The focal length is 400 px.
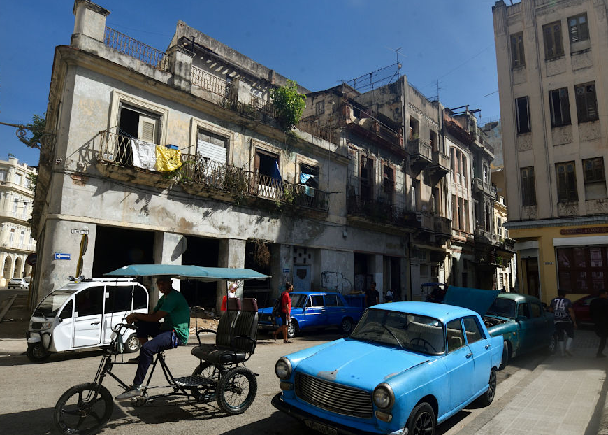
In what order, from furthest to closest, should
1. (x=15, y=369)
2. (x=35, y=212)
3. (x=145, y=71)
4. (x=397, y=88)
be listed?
(x=397, y=88)
(x=35, y=212)
(x=145, y=71)
(x=15, y=369)

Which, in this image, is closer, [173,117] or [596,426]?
[596,426]

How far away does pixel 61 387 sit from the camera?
6824 mm

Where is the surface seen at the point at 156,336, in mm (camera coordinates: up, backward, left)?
(-1610, -5379, 2009)

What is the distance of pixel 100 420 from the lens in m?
4.74

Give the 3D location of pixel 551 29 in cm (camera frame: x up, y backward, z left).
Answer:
(1004, -2133, -1322)

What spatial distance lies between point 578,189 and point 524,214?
2.63 m

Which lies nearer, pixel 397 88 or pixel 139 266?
pixel 139 266

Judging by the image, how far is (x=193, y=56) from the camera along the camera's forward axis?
19.3 m

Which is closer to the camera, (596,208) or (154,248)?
(154,248)

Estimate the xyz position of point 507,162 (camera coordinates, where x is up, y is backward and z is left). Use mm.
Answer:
(2987, -21639, -11092)

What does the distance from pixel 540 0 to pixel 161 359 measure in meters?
26.0

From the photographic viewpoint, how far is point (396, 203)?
85.2 ft

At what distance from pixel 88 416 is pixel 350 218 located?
1825 cm

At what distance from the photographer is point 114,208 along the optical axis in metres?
13.8

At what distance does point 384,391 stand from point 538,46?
78.3ft

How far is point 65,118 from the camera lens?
1320 centimetres

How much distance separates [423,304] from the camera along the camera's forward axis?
6.16 m

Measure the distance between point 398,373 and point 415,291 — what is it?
75.8ft

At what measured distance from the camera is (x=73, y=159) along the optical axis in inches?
514

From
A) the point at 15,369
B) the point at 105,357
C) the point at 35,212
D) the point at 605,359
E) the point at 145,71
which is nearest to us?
the point at 105,357

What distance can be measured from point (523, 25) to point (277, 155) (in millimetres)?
15539

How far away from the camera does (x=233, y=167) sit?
17.2m
